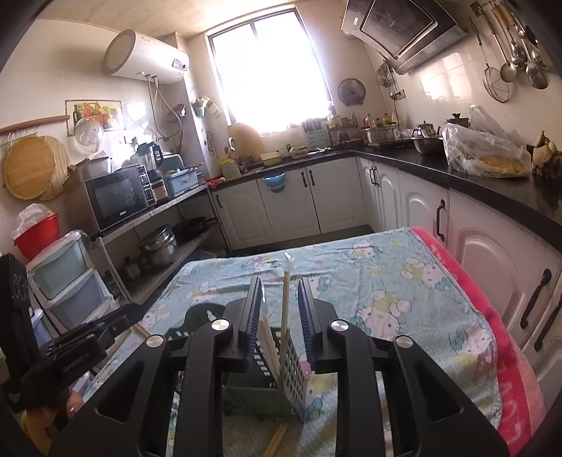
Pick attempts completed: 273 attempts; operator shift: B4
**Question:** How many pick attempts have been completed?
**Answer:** 273 attempts

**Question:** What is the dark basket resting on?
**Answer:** The cloth-covered table

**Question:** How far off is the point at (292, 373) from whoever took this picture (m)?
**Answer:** 0.19 metres

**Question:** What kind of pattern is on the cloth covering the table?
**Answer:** A floral pattern

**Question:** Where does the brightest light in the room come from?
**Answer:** The window

